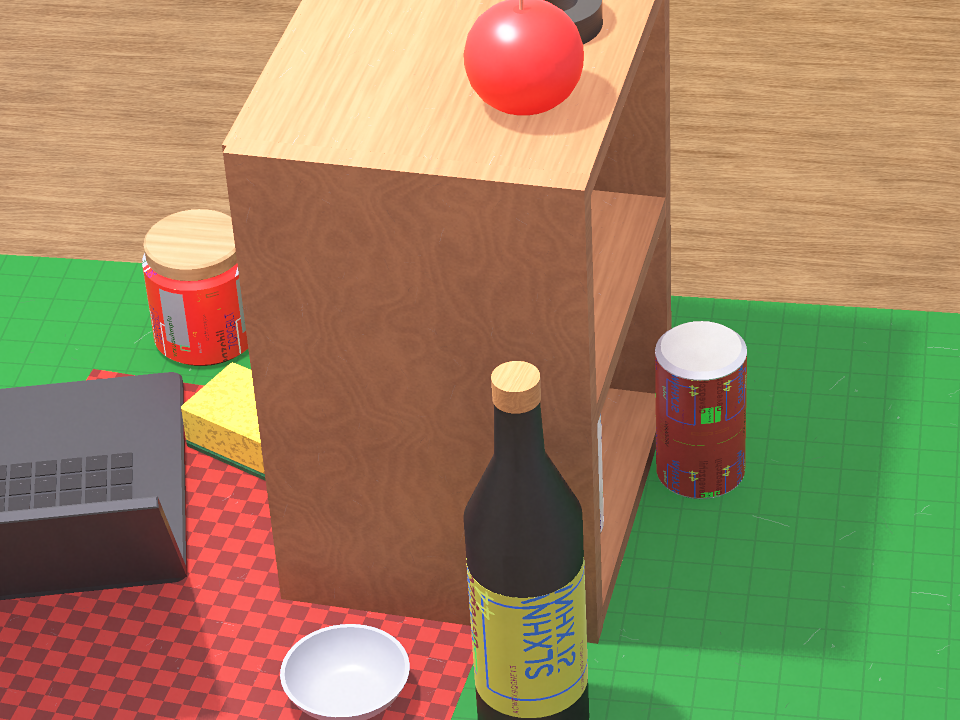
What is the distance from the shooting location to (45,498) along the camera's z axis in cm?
204.7

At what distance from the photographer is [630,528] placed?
2003mm

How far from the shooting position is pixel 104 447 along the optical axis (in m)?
2.090

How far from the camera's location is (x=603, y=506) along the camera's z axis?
200.4 cm

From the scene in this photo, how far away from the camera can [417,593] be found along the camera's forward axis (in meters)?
1.932

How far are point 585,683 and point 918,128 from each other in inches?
92.10

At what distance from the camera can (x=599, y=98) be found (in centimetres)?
175.2

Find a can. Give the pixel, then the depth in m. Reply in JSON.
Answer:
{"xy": [700, 409], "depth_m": 1.971}

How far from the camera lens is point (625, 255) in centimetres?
193.0

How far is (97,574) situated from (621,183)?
0.467 metres

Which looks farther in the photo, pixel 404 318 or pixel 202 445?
pixel 202 445

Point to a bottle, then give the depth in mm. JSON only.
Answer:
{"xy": [525, 568], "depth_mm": 1728}

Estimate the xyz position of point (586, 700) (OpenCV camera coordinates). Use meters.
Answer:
(0.071, 0.228, 1.842)

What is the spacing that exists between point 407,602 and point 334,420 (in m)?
0.167

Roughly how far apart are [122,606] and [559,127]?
507mm

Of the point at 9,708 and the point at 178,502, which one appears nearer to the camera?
the point at 9,708

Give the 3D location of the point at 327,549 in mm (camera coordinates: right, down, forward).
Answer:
(-107, 133, 1926)

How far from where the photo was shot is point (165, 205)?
13.026ft

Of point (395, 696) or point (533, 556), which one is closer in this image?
point (533, 556)
